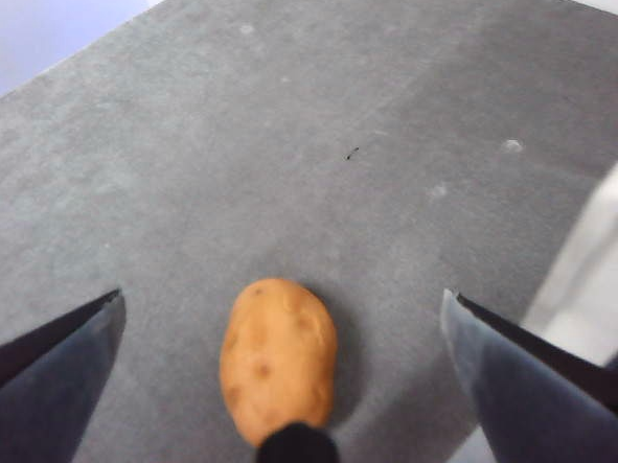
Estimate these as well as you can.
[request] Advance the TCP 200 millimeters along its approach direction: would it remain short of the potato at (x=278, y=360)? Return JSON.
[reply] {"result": false}
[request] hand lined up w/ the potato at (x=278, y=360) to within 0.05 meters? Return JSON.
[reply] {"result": false}
